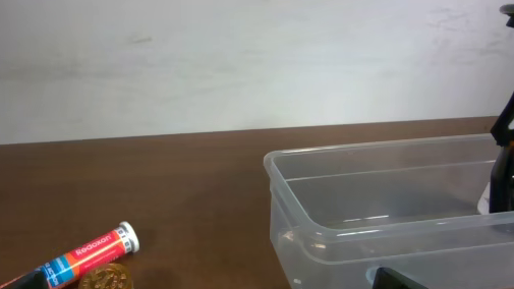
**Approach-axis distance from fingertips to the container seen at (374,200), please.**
25.1 centimeters

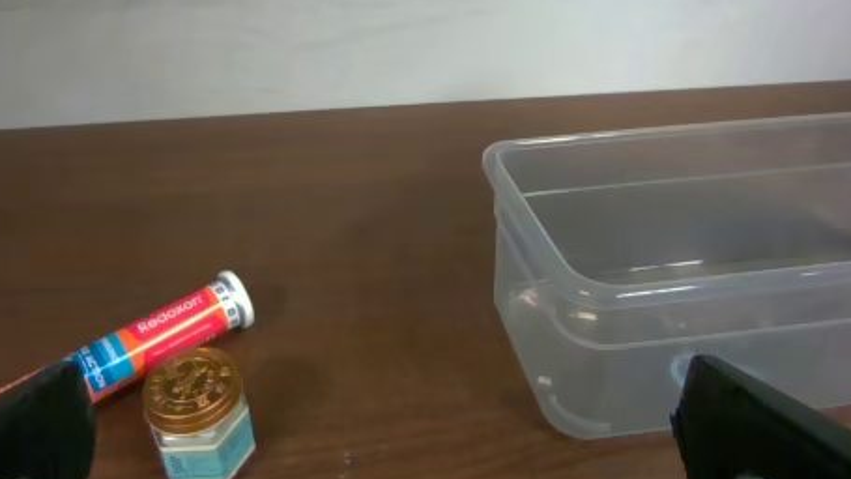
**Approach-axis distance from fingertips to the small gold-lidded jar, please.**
10.6 centimeters

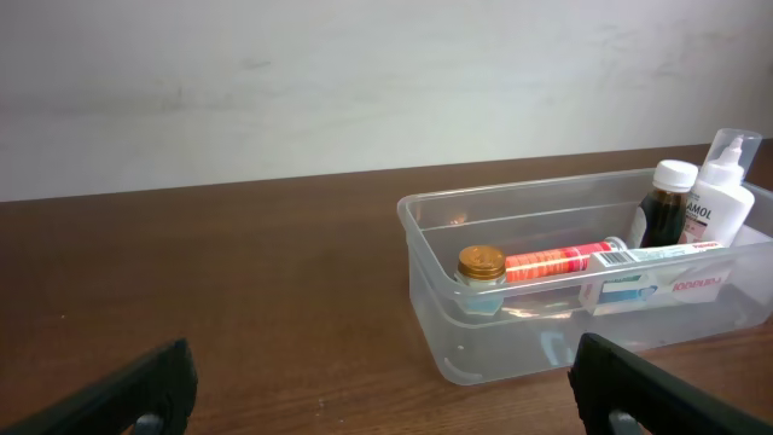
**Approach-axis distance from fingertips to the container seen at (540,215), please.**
25.9 centimeters

